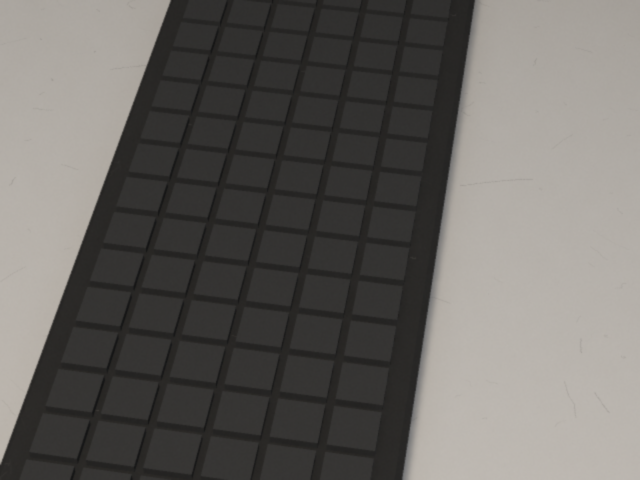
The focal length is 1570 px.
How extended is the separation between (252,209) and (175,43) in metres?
0.10

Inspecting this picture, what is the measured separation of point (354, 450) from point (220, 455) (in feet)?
0.14

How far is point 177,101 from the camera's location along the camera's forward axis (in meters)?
0.63

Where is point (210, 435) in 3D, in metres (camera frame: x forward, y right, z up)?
(0.520, -0.036, -0.065)

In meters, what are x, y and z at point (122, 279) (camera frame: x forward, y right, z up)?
(0.564, -0.071, -0.014)

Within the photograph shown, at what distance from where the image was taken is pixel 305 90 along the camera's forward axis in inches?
25.00

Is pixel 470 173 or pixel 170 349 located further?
pixel 470 173

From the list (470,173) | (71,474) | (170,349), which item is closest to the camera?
(71,474)

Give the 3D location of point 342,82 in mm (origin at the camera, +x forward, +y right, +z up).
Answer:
(639, 9, 64)

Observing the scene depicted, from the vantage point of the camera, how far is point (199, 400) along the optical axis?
1.728ft

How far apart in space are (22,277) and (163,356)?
7.9cm

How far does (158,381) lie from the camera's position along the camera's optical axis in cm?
53.6

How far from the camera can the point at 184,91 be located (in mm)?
634

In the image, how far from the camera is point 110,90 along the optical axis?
0.66 m

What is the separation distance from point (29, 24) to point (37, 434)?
23.7 centimetres

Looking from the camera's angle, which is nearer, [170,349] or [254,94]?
[170,349]

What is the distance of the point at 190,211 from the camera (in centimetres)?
58.7

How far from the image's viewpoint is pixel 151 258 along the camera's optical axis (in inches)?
22.48

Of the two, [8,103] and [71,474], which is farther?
[8,103]

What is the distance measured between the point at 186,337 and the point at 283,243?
55mm

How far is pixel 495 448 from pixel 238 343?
0.10 metres

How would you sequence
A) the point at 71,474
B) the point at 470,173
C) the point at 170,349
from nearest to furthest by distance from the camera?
the point at 71,474, the point at 170,349, the point at 470,173

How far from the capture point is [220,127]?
61.9 cm
